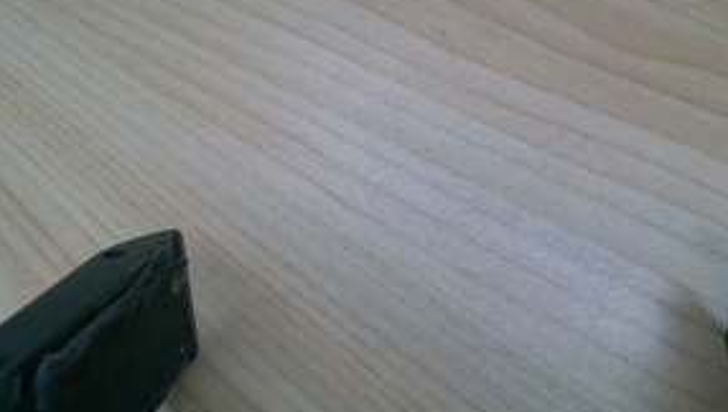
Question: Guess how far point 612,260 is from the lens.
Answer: Close to 100 millimetres.

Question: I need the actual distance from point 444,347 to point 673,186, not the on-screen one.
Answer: approx 57 millimetres

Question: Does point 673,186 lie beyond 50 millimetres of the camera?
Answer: yes

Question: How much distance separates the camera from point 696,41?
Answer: It's about 122 millimetres away.

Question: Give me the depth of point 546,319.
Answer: Its depth is about 97 millimetres.

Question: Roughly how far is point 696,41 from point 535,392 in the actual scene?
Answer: I'd say 90 millimetres.

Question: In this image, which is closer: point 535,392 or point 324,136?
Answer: It looks like point 535,392 is nearer.

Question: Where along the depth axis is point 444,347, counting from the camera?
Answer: Somewhere near 96 millimetres.

